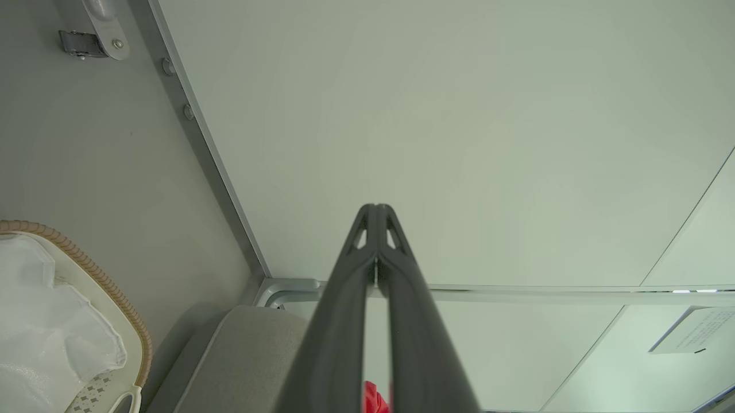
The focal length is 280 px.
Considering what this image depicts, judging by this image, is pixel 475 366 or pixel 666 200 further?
pixel 475 366

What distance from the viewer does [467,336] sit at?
101.6cm

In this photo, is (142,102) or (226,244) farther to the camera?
(226,244)

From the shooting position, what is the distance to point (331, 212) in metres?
0.739

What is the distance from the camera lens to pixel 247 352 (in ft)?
1.871

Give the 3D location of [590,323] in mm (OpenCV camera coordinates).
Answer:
(729, 420, 891)

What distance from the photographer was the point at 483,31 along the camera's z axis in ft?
1.534

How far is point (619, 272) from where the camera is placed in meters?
0.750

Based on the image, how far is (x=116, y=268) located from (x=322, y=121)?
0.478 metres

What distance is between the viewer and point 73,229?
1.369 feet

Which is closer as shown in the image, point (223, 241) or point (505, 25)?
point (505, 25)

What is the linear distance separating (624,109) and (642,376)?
45.85 inches

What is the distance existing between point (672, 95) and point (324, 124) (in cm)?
65.8

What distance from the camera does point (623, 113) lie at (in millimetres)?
509

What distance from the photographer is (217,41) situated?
519mm

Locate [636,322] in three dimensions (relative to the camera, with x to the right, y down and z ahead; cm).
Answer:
(85.9, 40.6, 85.1)

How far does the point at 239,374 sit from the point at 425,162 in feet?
1.912

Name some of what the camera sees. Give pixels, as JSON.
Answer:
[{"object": "red clothing", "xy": [374, 398]}]
